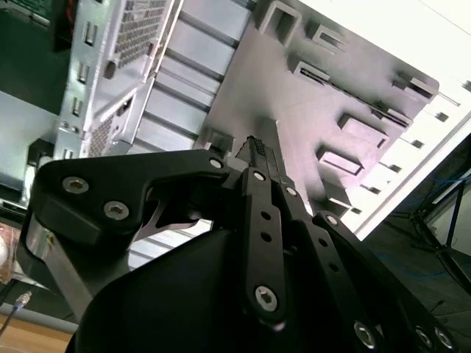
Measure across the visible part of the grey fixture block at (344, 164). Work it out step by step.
Real span ~ 6.0 cm
Edges: (318, 153), (360, 172)
Apparent span = sqrt((360 - 318)**2 + (172 - 153)**2) = 46 px
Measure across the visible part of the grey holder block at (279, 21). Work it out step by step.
Real span ~ 3.0 cm
Edges: (265, 14), (295, 30)
Apparent span = sqrt((295 - 265)**2 + (30 - 14)**2) = 34 px
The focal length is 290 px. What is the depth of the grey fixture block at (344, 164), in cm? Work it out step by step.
Depth = focal length * real span / apparent span = 290 * 6.0 / 46 = 37.8 cm
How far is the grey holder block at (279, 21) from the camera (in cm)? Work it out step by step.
Depth = focal length * real span / apparent span = 290 * 3.0 / 34 = 25.6 cm
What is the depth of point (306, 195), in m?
0.396
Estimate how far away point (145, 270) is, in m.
0.067
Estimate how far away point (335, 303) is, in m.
0.071
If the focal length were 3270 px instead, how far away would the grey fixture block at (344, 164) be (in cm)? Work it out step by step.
Depth = focal length * real span / apparent span = 3270 * 6.0 / 46 = 426.5 cm
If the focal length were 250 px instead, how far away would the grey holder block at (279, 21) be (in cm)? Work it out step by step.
Depth = focal length * real span / apparent span = 250 * 3.0 / 34 = 22.1 cm
